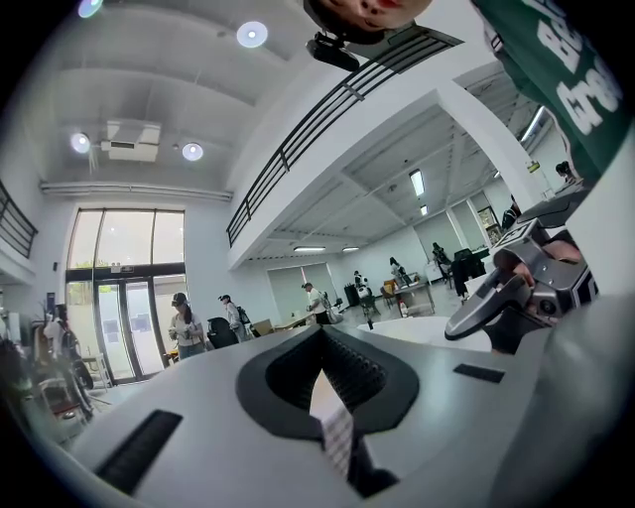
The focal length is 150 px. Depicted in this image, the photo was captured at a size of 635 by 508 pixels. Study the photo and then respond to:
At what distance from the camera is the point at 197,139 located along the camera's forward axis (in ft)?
8.717

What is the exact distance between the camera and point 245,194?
347.5 cm

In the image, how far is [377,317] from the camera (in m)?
4.107

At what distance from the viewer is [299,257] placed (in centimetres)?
592.1

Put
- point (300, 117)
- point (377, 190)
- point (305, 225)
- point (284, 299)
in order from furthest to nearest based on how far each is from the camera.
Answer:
point (284, 299)
point (305, 225)
point (377, 190)
point (300, 117)

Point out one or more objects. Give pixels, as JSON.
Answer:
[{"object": "plate", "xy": [437, 332]}]

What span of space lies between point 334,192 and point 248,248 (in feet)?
6.594

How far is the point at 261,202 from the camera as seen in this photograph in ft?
8.595

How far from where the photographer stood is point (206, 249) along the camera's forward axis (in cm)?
353.5

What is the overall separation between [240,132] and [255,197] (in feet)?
6.617

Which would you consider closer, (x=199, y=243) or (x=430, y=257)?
(x=199, y=243)

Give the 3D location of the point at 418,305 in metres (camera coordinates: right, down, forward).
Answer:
(2.360, 1.240, 3.063)

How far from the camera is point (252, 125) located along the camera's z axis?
2868mm

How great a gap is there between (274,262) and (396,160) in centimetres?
445.6

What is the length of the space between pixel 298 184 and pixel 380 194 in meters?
2.010

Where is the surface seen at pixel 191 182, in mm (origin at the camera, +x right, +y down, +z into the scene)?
(-3693, -2075, 3352)

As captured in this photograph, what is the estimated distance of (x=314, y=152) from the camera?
5.526 feet

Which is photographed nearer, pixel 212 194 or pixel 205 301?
pixel 205 301
